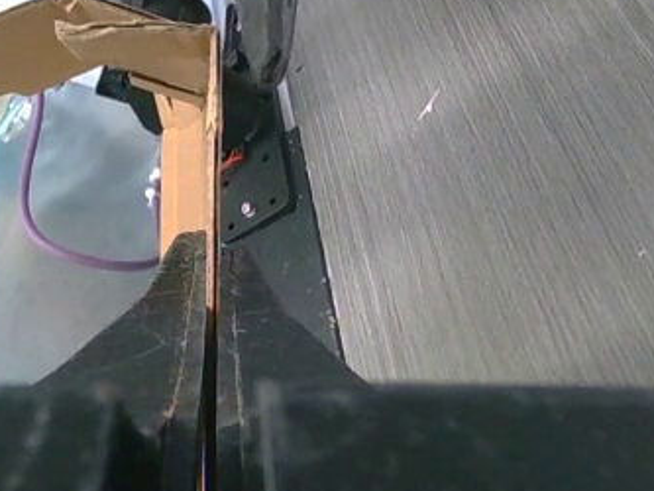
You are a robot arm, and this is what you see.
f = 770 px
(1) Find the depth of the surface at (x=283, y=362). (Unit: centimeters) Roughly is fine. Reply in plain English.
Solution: The surface at (x=283, y=362) sits 9 cm from the camera.
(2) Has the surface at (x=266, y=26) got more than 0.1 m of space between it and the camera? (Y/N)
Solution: Y.
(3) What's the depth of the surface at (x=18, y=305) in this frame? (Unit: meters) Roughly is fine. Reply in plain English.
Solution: The surface at (x=18, y=305) lies at roughly 0.73 m from the camera.
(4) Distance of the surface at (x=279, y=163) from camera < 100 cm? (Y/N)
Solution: Y.
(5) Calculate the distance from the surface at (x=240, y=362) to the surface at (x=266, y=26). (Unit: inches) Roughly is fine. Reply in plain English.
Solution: Measured in 3D, the distance from the surface at (x=240, y=362) to the surface at (x=266, y=26) is 6 in.
